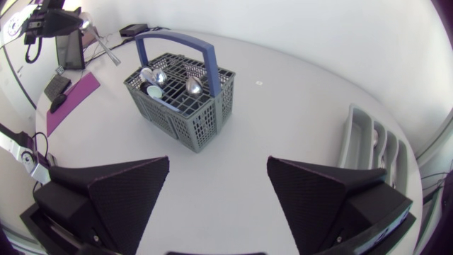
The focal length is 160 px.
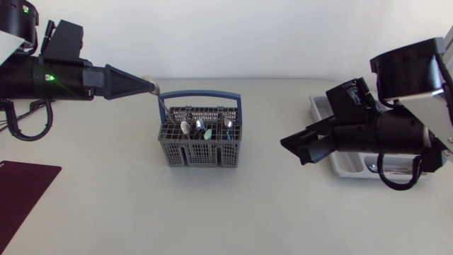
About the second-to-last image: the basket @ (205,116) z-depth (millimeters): 281
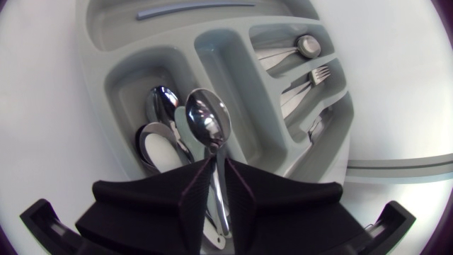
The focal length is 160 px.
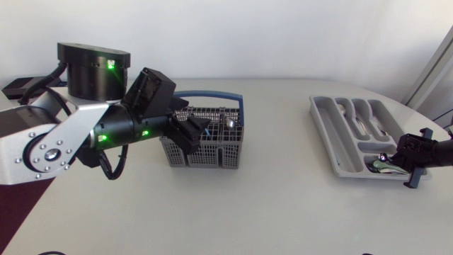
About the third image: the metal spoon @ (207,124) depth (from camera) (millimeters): 90
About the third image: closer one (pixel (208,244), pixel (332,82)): pixel (208,244)
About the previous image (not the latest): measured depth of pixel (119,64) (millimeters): 83
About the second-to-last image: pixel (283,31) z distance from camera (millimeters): 190
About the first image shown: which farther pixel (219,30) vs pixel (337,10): pixel (219,30)
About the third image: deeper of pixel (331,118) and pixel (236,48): pixel (331,118)
